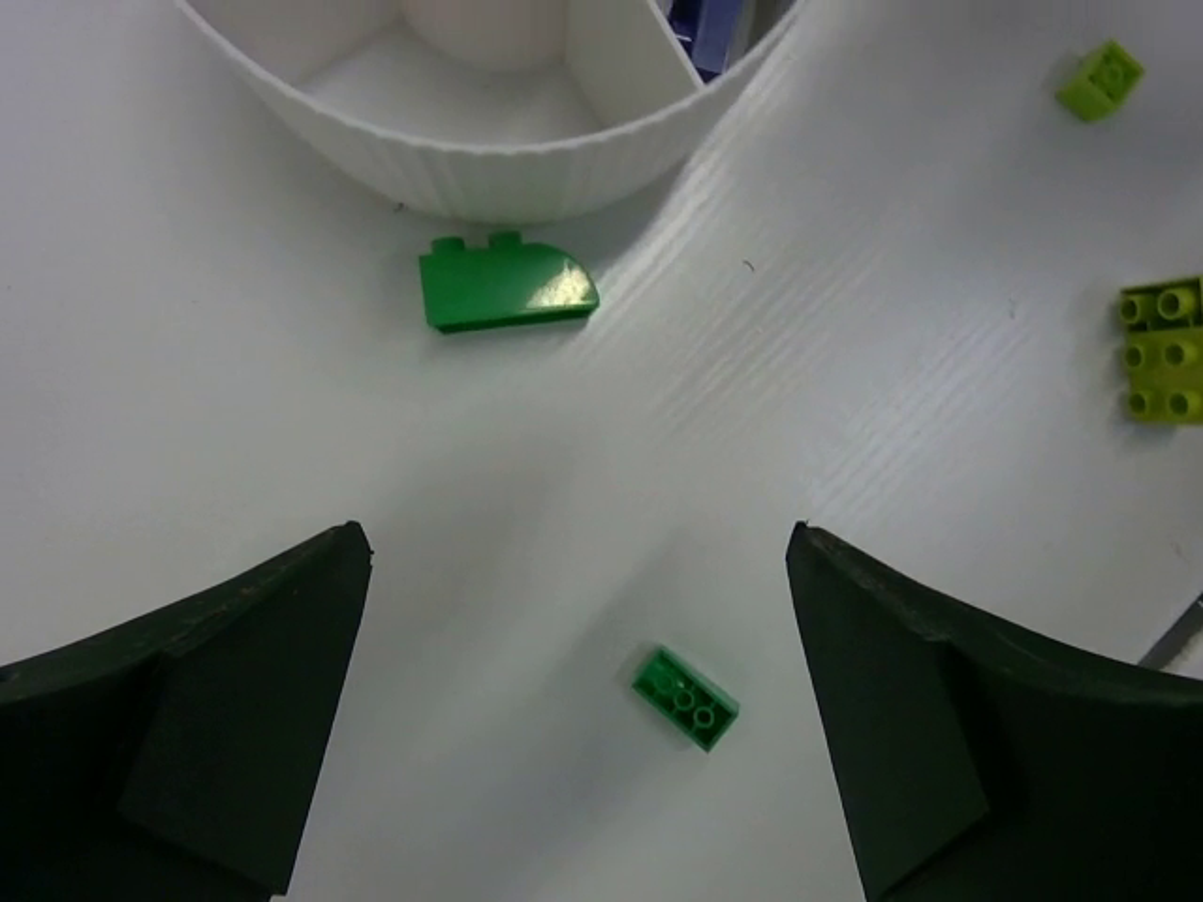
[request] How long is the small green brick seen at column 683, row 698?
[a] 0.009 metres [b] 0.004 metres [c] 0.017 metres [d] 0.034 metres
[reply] [d]
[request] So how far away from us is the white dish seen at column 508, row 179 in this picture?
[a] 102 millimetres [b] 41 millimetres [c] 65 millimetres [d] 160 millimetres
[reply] [d]
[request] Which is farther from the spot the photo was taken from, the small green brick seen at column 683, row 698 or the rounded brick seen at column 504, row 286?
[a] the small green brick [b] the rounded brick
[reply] [a]
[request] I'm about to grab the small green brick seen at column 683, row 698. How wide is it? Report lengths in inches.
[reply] 0.7 inches
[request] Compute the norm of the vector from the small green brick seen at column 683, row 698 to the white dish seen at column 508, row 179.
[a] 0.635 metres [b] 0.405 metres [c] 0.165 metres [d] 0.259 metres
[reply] [c]
